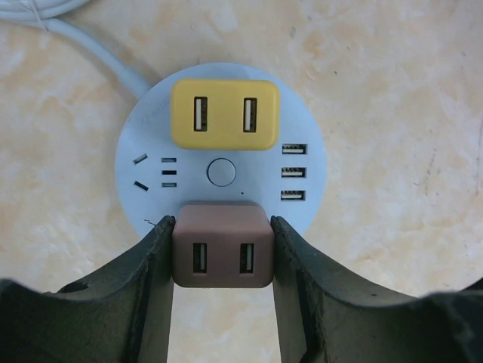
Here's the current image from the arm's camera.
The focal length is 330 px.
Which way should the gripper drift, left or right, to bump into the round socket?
left
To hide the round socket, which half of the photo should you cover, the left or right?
left
